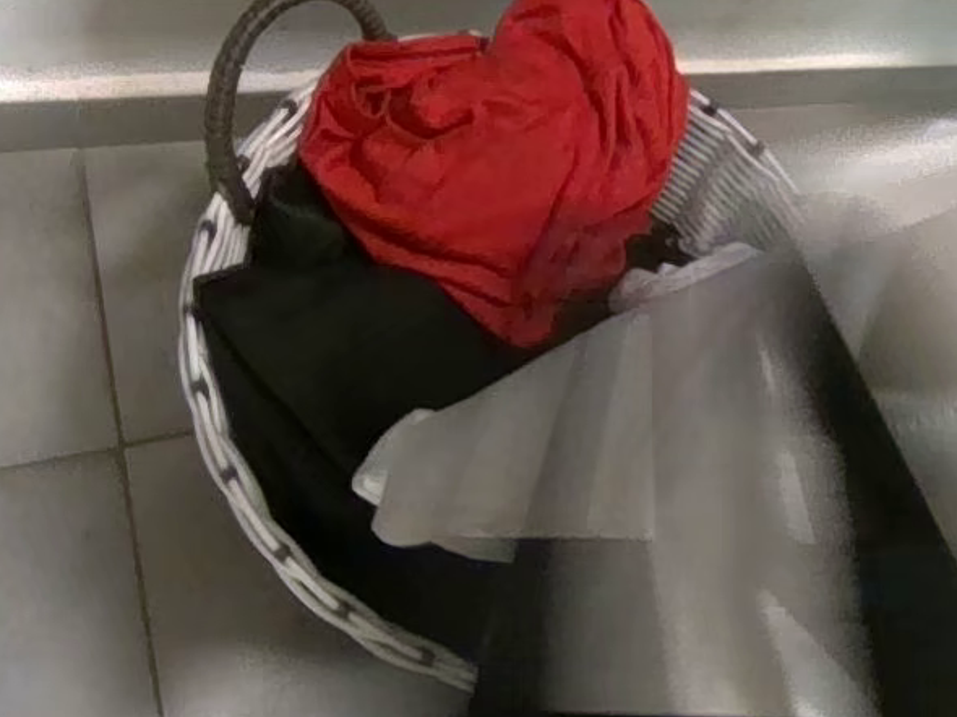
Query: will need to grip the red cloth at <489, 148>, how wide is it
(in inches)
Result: 7.8 in.
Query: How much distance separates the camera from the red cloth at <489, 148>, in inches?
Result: 20.5 in.
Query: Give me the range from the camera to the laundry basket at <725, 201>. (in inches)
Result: 25.6 in.
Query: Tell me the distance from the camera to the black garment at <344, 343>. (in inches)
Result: 19.5 in.
